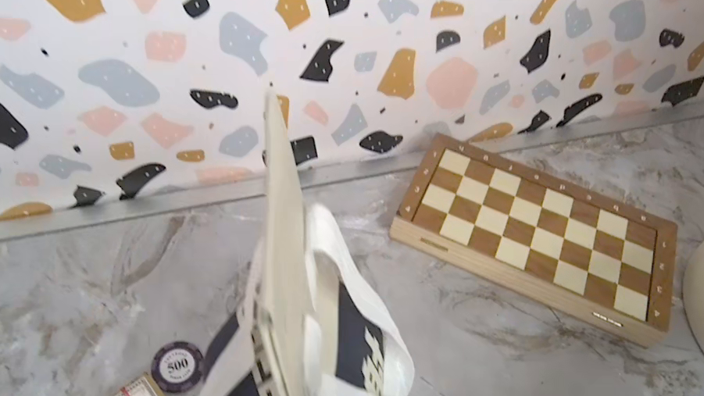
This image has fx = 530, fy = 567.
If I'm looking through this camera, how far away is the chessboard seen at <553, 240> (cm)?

Maybe 45.4 centimeters.

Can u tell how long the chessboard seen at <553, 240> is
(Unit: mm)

around 232 millimeters

